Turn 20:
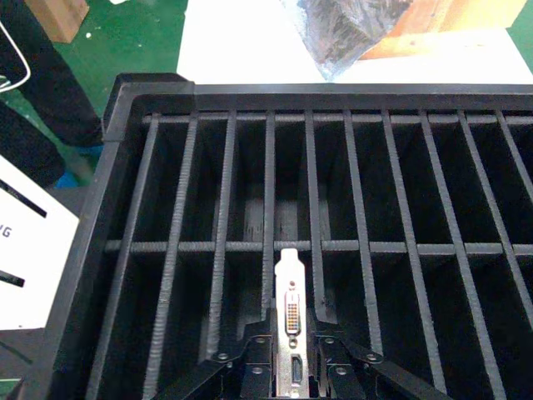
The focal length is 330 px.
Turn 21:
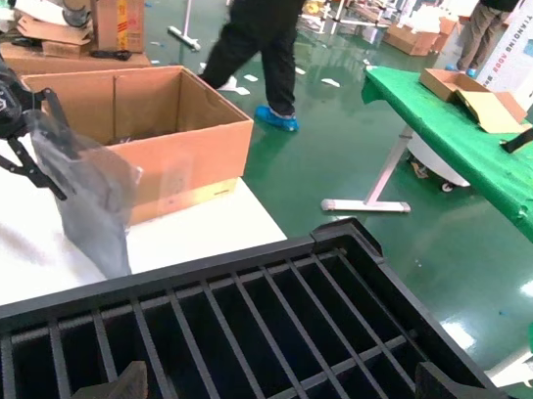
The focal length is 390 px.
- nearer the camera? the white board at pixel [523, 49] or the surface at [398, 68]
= white board at pixel [523, 49]
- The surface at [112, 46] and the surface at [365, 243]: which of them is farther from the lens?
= surface at [112, 46]
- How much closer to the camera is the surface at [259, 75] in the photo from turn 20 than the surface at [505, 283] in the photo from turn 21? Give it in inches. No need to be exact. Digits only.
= 52
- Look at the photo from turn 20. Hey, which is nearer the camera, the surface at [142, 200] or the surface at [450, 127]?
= surface at [142, 200]
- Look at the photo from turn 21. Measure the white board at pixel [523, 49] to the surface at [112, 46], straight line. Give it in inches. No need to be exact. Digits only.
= 83
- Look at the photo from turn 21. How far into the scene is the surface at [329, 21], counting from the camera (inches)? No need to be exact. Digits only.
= 200
